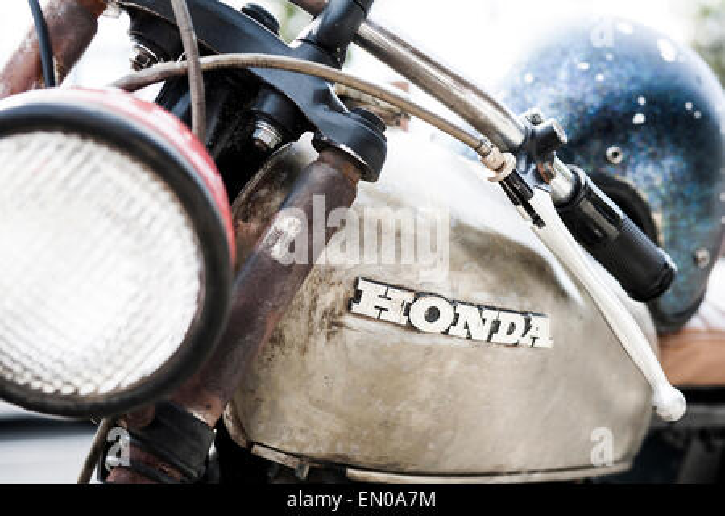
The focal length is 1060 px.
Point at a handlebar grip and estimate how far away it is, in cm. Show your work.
Position in the image: (617, 242)
Edges: (572, 168), (662, 292)
Span in the image = sqrt((662 - 572)^2 + (292 - 168)^2) = 153 px
Real span ≈ 9.9 cm
Depth = focal length * real span / span in the image = 1060 * 9.9 / 153 = 68.6 cm
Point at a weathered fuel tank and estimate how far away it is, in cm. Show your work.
Position in the image: (435, 341)
Edges: (242, 250), (648, 421)
Span in the image = sqrt((648 - 242)^2 + (421 - 250)^2) = 441 px
Real span ≈ 28.0 cm
Depth = focal length * real span / span in the image = 1060 * 28.0 / 441 = 67.3 cm
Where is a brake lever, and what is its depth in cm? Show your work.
Position in the image: (595, 284)
Edges: (514, 171), (682, 413)
Span in the image = sqrt((682 - 514)^2 + (413 - 171)^2) = 295 px
Real span ≈ 18.5 cm
Depth = focal length * real span / span in the image = 1060 * 18.5 / 295 = 66.5 cm
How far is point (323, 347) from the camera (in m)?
0.643
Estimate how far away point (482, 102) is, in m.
0.622
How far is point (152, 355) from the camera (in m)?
0.507
